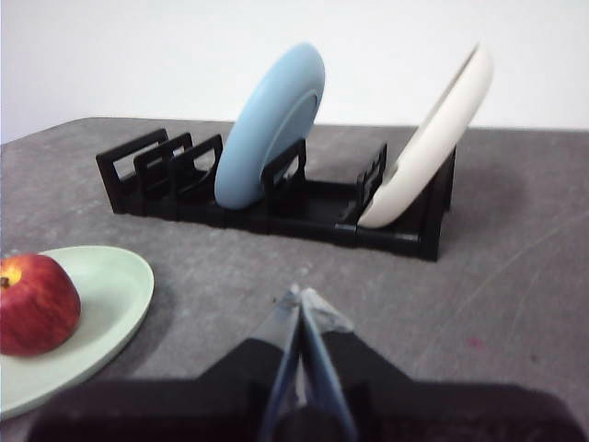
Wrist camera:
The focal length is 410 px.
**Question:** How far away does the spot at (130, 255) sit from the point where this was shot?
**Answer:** 39.3 centimeters.

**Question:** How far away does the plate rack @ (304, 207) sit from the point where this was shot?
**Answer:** 49.7 centimeters.

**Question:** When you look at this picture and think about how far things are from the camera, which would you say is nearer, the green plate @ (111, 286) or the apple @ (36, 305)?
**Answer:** The apple.

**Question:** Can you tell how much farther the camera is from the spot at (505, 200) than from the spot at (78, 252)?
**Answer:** 6.9 centimeters.

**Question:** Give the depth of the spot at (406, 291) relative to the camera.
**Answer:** 35.4 centimeters.

